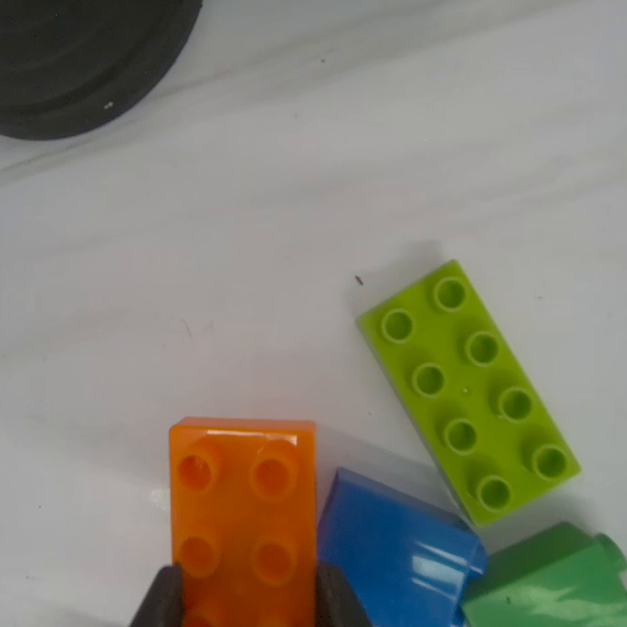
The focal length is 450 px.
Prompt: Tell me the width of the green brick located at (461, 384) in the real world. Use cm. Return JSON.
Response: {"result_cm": 3.1}

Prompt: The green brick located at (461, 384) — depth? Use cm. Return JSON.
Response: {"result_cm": 12.3}

